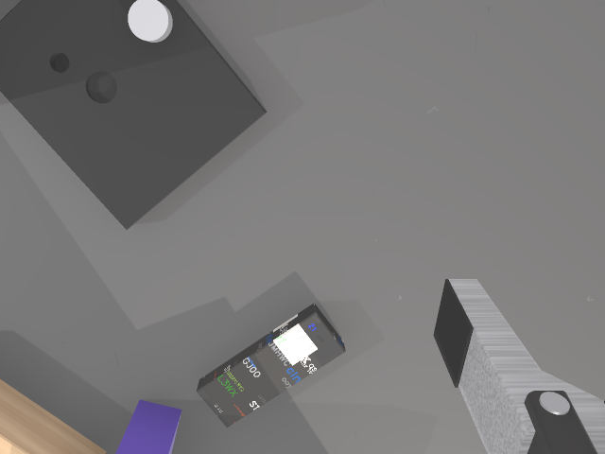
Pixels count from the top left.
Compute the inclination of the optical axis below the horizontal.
75°.
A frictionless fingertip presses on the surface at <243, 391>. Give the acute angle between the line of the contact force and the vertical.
0°.
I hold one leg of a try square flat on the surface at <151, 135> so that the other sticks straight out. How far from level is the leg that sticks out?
90°.
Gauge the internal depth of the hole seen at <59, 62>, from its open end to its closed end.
0.6 centimetres.
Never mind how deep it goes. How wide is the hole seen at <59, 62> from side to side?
0.9 centimetres.
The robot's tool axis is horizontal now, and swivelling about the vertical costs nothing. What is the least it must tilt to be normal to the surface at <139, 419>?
0°.
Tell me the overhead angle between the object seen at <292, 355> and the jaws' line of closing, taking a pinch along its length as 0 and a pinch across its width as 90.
37°.
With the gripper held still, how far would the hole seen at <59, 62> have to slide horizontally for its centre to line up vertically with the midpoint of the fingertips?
10.8 centimetres.
